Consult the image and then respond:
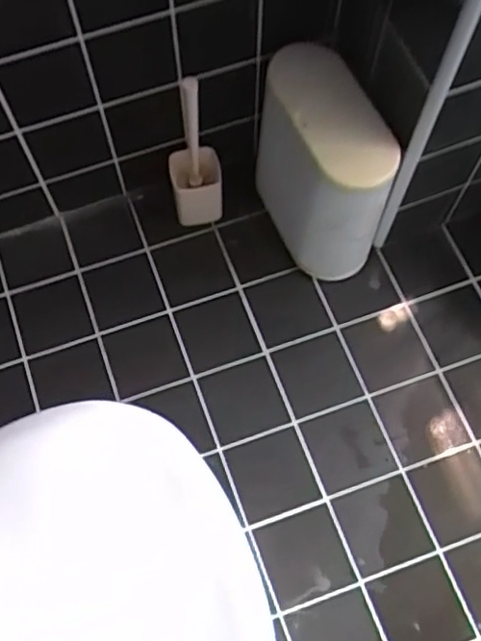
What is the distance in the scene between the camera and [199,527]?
74.3cm

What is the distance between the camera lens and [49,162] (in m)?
1.22

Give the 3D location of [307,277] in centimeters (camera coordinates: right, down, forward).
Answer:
(13.6, -8.8, 129.9)

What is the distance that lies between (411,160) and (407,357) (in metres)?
0.38

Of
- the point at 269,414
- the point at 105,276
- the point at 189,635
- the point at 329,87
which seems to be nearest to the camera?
the point at 189,635

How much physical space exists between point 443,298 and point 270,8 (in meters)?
0.62

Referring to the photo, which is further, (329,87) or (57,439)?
(329,87)

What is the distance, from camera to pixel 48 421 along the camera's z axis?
0.75 metres

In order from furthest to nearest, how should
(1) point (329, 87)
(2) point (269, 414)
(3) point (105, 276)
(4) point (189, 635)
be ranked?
1. (3) point (105, 276)
2. (2) point (269, 414)
3. (1) point (329, 87)
4. (4) point (189, 635)

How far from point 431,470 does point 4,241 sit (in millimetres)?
977

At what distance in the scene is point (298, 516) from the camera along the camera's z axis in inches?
44.39

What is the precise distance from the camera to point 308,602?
107.1 centimetres

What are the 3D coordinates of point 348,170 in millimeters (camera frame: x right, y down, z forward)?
(169, -235, 1012)

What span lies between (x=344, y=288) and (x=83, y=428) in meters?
0.69

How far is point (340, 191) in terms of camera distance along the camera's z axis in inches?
40.37

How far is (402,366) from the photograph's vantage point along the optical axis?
4.014ft

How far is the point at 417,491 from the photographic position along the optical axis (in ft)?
3.76

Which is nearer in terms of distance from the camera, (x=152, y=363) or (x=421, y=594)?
(x=421, y=594)

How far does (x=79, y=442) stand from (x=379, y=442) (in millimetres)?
608

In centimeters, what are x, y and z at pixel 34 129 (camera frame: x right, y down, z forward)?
(-36.7, -34.0, 112.9)

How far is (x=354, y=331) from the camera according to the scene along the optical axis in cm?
126.0

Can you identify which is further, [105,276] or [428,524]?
[105,276]

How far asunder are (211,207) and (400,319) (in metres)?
0.45
